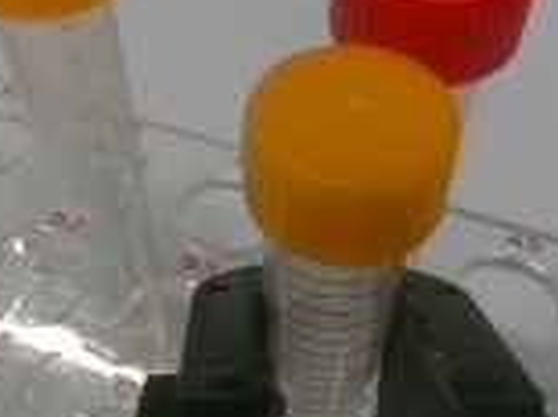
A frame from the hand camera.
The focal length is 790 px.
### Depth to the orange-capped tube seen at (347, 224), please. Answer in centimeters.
approximately 6.2cm

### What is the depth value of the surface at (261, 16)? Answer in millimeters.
approximately 279mm

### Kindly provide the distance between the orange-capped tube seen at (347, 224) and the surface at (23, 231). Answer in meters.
approximately 0.082m

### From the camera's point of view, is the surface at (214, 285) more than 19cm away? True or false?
false

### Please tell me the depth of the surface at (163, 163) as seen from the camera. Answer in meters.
approximately 0.138m

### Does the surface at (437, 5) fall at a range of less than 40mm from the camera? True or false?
false

